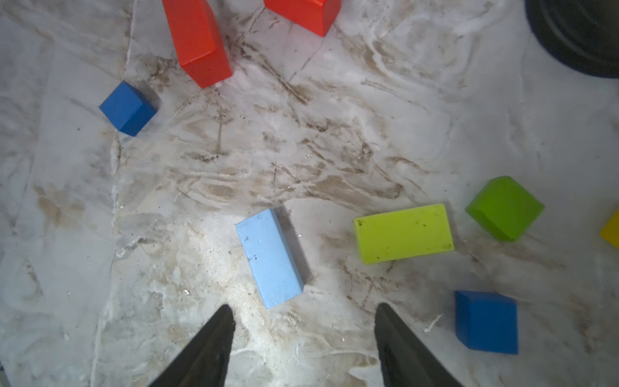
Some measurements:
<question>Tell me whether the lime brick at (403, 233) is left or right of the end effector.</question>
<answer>right</answer>
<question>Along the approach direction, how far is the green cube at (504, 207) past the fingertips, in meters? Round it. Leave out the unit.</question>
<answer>0.06</answer>
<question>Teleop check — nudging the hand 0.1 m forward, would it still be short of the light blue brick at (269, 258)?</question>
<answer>no</answer>
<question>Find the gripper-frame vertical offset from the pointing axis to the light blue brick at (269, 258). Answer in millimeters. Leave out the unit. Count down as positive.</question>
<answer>22</answer>
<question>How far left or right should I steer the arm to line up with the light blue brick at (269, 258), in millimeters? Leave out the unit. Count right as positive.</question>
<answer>-23</answer>
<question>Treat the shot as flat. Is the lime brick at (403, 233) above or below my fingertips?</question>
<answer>above</answer>
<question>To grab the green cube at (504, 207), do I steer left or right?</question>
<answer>right</answer>
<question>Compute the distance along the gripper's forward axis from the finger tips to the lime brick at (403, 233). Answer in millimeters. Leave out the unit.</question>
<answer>57</answer>
